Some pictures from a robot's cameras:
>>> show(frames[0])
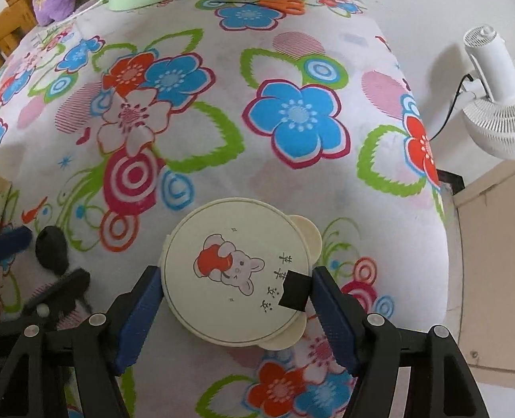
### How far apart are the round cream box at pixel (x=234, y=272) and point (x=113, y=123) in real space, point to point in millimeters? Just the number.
154

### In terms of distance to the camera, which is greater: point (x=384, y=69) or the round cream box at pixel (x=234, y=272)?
point (x=384, y=69)

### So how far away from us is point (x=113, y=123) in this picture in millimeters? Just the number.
164

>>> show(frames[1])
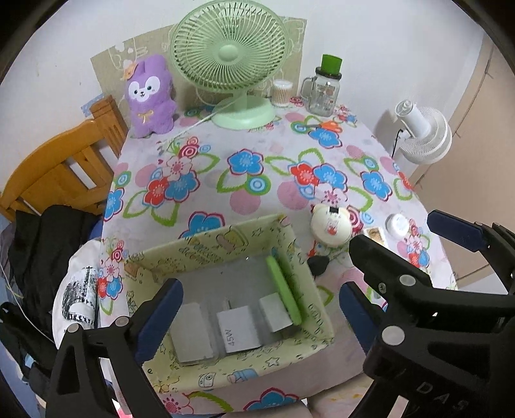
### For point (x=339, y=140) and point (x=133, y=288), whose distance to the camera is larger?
point (x=339, y=140)

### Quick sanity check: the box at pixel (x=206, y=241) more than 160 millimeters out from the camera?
yes

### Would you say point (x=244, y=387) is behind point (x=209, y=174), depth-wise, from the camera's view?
no

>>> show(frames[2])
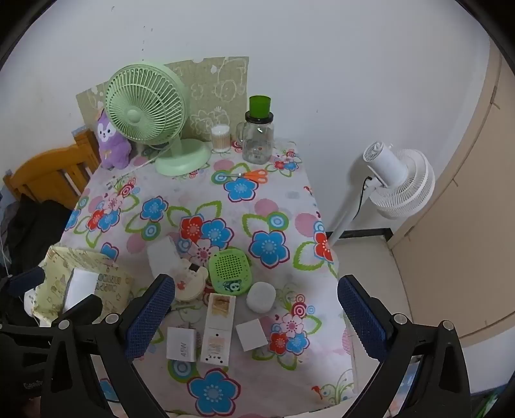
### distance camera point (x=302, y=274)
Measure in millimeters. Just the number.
354

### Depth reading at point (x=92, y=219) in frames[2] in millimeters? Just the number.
405

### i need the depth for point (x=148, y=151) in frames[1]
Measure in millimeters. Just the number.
428

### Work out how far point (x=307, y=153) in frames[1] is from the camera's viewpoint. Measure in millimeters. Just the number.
419

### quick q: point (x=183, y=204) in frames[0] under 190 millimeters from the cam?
yes

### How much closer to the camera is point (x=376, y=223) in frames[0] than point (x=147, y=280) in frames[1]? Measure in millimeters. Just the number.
61

